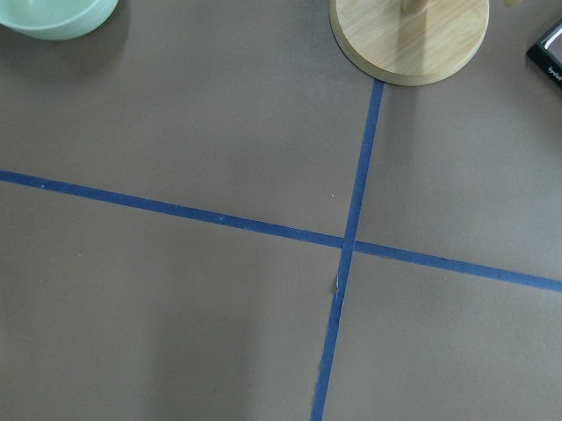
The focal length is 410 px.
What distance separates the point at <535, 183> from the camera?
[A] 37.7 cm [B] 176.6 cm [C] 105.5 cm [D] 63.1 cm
A
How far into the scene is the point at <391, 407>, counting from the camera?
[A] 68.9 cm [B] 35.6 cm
B
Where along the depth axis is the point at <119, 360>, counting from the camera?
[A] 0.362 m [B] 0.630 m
A
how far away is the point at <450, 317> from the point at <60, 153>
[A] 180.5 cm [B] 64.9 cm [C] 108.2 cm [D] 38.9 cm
D
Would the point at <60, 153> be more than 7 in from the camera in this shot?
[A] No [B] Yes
B
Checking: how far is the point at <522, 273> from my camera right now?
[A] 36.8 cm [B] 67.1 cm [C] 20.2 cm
A
